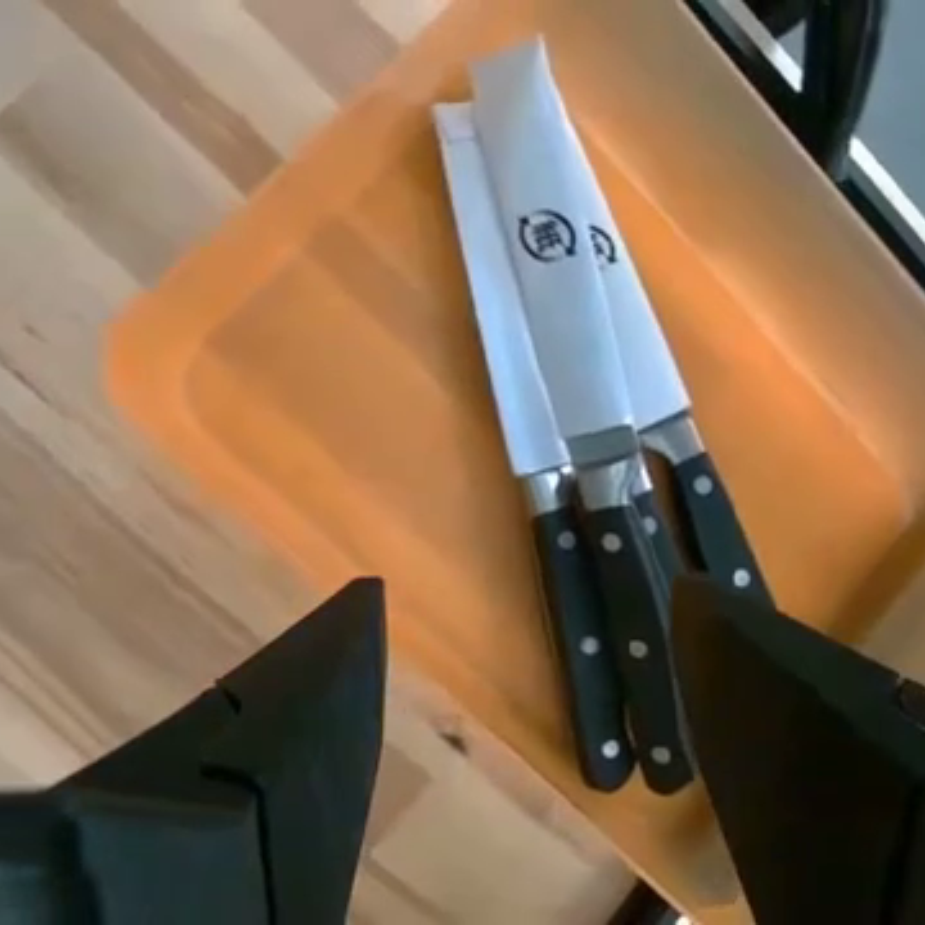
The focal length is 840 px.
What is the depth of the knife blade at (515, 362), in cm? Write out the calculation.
Physical size ~ 23.2 cm
Opposite edges: (456, 103), (614, 789)
Size in the image = sqrt((614 - 456)**2 + (789 - 103)**2) = 704 px
Distance from the camera = focal length * physical size / size in the image = 840 * 23.2 / 704 = 27.7 cm
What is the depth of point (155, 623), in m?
0.26
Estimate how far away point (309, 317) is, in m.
0.27
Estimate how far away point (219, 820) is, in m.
0.05
